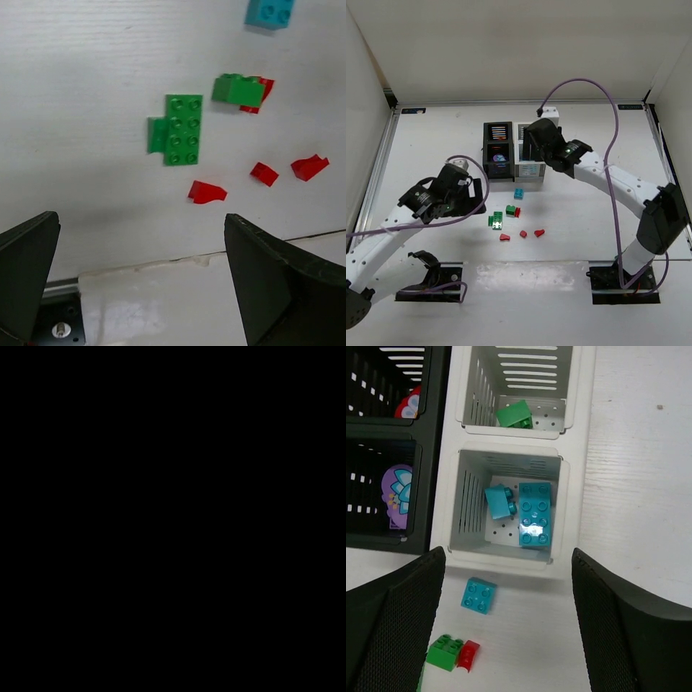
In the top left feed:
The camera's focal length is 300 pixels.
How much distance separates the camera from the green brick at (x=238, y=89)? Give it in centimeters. 24.5 centimeters
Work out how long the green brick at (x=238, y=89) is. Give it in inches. 1.7 inches
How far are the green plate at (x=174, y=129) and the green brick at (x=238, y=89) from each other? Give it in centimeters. 6.2 centimeters
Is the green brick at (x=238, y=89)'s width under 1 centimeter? no
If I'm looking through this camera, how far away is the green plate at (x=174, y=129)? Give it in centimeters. 26.5 centimeters
